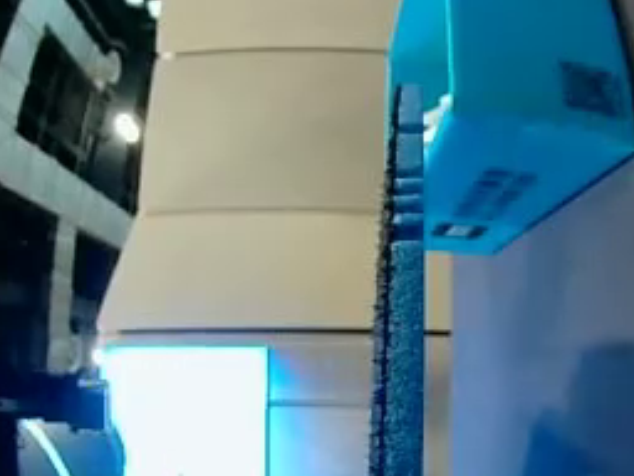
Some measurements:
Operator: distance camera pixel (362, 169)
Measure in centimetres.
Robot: 238.1
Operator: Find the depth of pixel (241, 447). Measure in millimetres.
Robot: 1731
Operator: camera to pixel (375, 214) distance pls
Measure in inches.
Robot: 92.8
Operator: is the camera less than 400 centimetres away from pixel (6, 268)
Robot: No
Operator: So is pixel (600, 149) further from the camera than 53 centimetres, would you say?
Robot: No
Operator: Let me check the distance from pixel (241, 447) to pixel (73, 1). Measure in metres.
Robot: 5.954
